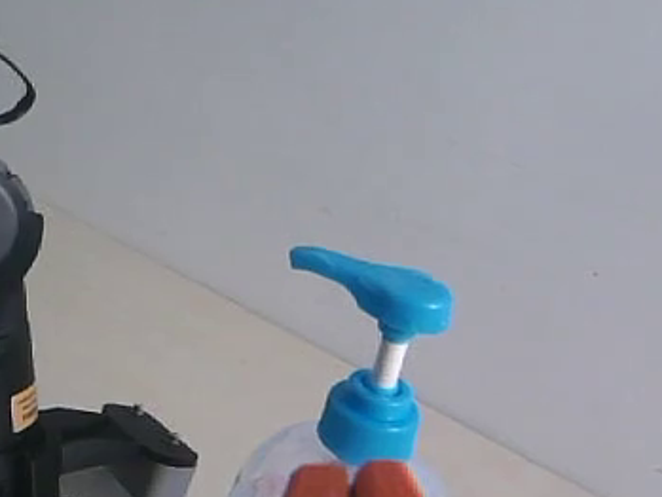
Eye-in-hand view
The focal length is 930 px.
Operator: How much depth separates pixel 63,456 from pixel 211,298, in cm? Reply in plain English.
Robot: The front-to-back separation from pixel 63,456 back to pixel 211,298 is 47.8 cm.
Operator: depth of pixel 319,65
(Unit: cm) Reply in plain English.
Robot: Pixel 319,65 lies at roughly 72.2 cm from the camera.
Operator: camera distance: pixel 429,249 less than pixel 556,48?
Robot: no
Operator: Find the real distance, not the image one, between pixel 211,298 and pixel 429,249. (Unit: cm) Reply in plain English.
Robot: The actual distance between pixel 211,298 and pixel 429,249 is close to 23.2 cm.
